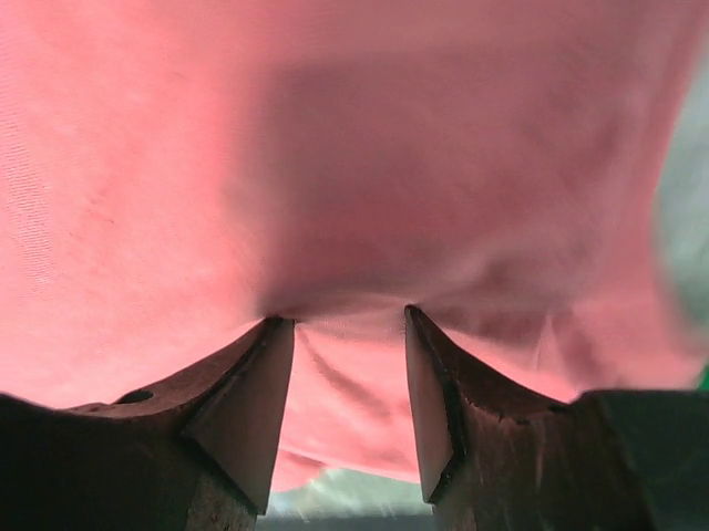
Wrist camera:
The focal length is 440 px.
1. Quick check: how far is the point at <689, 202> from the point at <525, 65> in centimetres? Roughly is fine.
6
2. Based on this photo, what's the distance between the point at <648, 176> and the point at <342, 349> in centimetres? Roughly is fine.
11
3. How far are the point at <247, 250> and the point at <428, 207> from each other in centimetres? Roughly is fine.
6
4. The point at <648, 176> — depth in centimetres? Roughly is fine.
11
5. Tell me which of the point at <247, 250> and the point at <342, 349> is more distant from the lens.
point at <342, 349>
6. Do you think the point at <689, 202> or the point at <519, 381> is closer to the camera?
point at <689, 202>
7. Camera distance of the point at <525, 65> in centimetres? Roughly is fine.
10
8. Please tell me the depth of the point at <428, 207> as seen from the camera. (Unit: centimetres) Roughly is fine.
12
